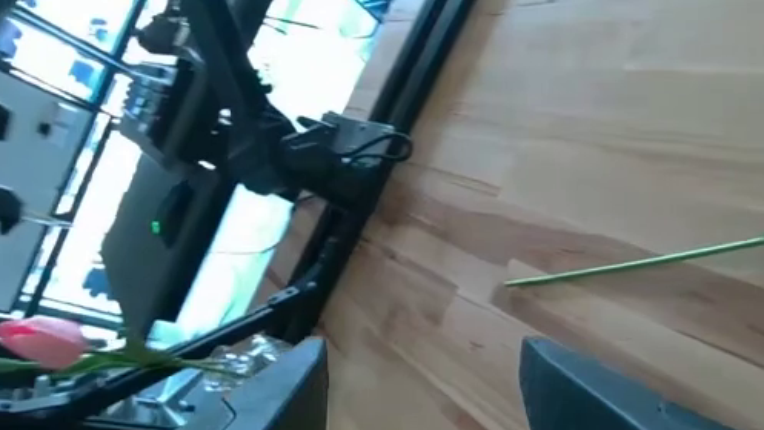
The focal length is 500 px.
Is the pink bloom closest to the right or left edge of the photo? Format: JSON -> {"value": "left"}
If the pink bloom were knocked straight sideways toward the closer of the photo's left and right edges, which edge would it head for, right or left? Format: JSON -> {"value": "left"}
